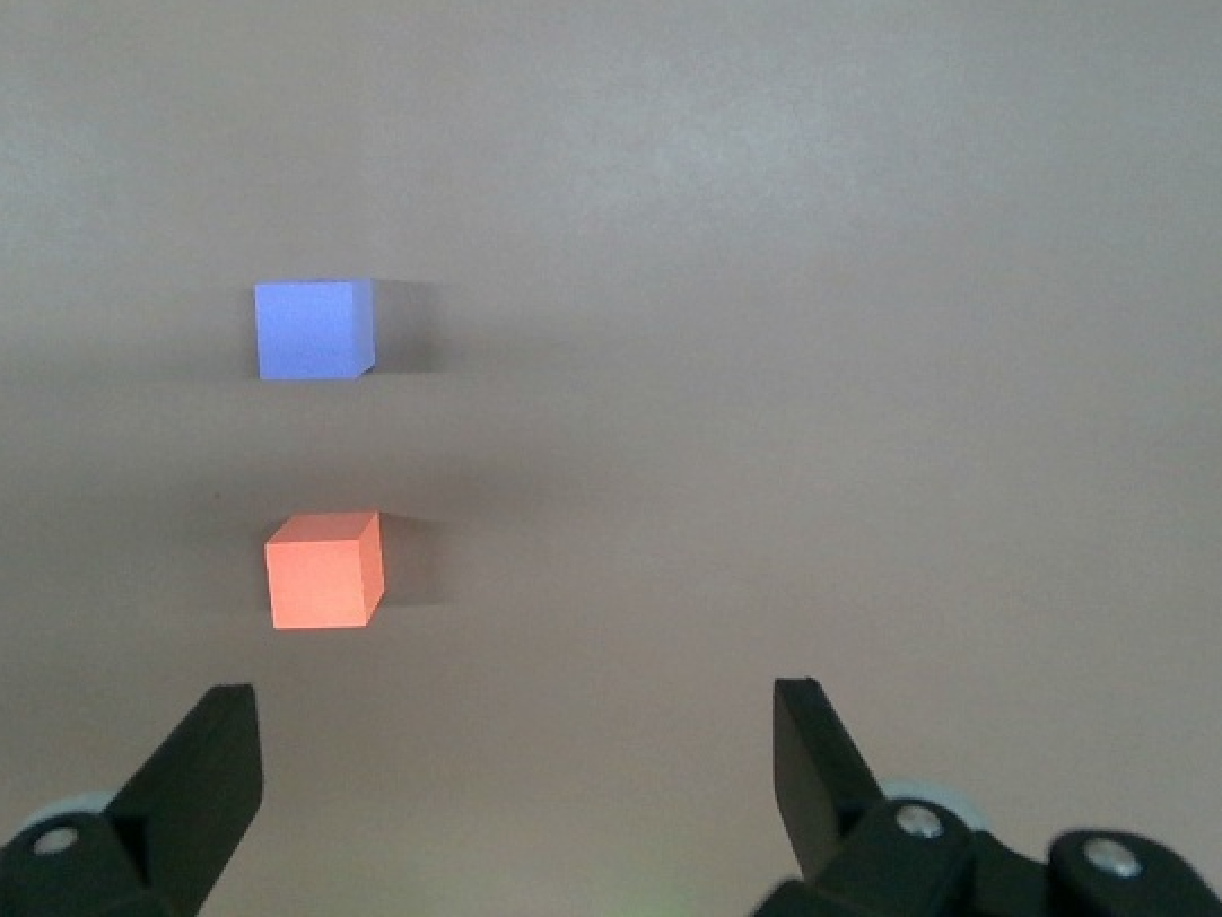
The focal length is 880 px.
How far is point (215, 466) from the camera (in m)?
0.618
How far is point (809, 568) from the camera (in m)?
0.632
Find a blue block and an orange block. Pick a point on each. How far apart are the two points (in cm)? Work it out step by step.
Blue block: at (315, 324), depth ≈ 54.0 cm
Orange block: at (326, 556), depth ≈ 56.6 cm
Offset across the image ≈ 14.9 cm
Depth offset = 56.6 − 54.0 = 2.6 cm
Distance = √(offset across the image² + depth offset²) = √(14.9² + 2.6²) = 15.1 cm
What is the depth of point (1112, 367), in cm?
60.4
